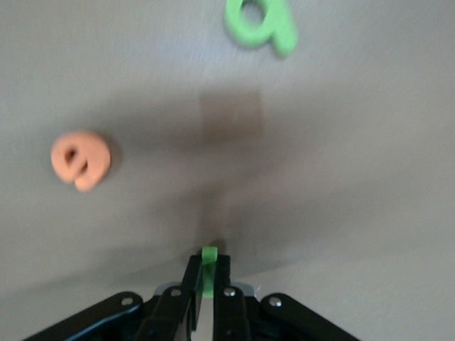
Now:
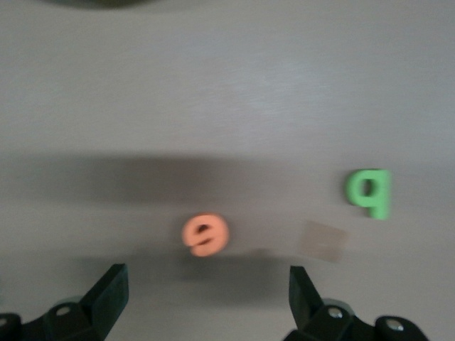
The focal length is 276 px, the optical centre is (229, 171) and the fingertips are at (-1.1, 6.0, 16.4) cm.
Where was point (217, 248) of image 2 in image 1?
[100, 171]
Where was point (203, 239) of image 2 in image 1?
[79, 165]
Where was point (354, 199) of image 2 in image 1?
[244, 38]
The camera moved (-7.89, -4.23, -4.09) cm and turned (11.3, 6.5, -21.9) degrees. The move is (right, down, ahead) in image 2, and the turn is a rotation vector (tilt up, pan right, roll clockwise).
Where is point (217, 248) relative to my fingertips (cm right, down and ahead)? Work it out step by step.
In image 1: (100, 171)
Lens distortion: small
Corrected for the turn = (100, 171) rotated by (-11.3, -6.5, 21.9) degrees = (59, 169)
Parallax in x = 59 − 217 = -158 px
Pixels from centre = 59 − 229 = -170 px
Depth = (focal length × move right − pixels from centre × move ahead) / parallax = (276 × (-7.89) − (-170) × (-4.09)) / (-158) = (-2177.64 − 695.3) / (-158) = -2872.94 / (-158) = 18.2 cm
Right of the camera = (x − centre x) × depth / focal length = (217 − 229) × 18.2 / 276 = -0.8 cm
Down from the camera = (y − centre y) × depth / focal length = (248 − 171) × 18.2 / 276 = 5.1 cm
From the fingertips = (right, down, depth) − fingertips = (-0.8, 5.1, 18.2) − (-1.1, 6.0, 16.4) = (0.3, -0.9, 1.8) cm
Between the fingers? no
